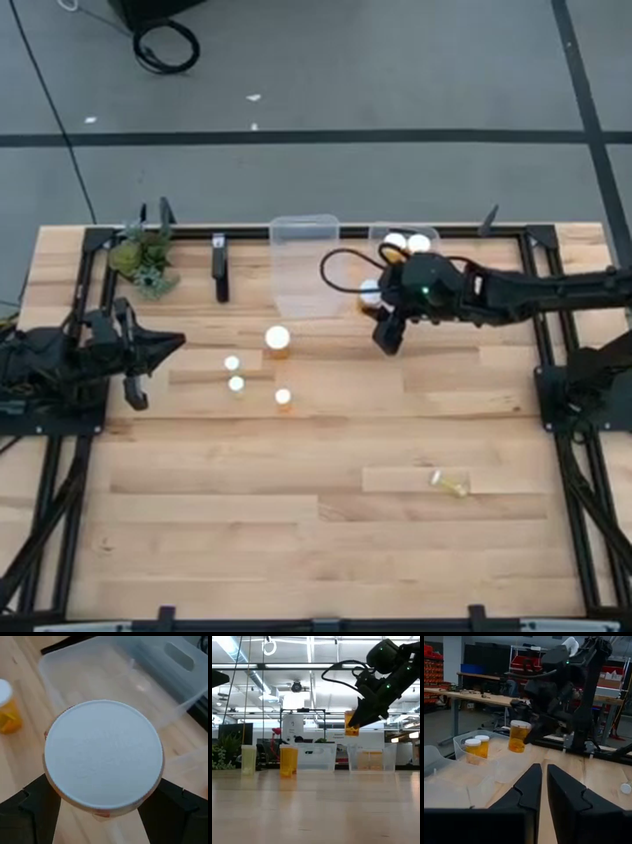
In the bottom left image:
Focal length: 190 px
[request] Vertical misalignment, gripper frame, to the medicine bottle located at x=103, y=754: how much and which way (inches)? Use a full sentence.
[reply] In the gripper's frame, the medicine bottle located at x=103, y=754's up/down displacement from the approach line is 1.1 in up.
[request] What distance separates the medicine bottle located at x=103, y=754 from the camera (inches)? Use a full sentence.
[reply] The distance from the camera to the medicine bottle located at x=103, y=754 is 2.7 in.
